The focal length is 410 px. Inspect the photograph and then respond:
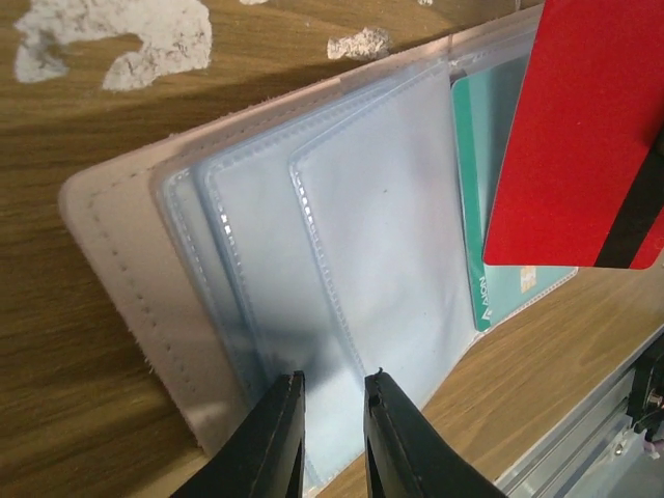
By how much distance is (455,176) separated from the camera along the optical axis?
0.117 m

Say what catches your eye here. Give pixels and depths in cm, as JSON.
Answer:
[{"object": "teal credit card", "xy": [488, 208], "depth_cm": 12.3}, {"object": "scraps", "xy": [156, 31], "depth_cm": 6.9}, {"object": "card holder", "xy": [115, 260], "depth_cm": 7.0}, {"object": "red credit card", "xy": [581, 125], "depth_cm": 10.5}, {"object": "desk", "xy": [62, 394], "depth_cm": 7.3}]

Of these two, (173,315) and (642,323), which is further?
(642,323)

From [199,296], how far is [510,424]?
0.579ft

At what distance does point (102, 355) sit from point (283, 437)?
0.122 feet

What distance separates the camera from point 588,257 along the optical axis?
12.8 cm

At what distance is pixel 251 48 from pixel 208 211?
3.4cm

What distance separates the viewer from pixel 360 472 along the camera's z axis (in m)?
0.132

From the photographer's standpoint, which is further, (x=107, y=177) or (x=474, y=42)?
(x=474, y=42)

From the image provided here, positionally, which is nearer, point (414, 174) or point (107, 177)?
point (107, 177)

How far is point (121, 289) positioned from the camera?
0.072 metres

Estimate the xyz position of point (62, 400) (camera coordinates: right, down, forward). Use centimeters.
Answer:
(-4.9, 2.7, 7.3)

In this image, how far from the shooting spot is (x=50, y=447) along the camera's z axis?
74mm

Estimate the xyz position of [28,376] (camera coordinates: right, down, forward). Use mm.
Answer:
(-52, 21, 69)

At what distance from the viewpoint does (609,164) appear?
0.360 feet

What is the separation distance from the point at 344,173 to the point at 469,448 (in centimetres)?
14.2

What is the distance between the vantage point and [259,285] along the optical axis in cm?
8.6

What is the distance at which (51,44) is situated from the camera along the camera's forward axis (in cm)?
6.1
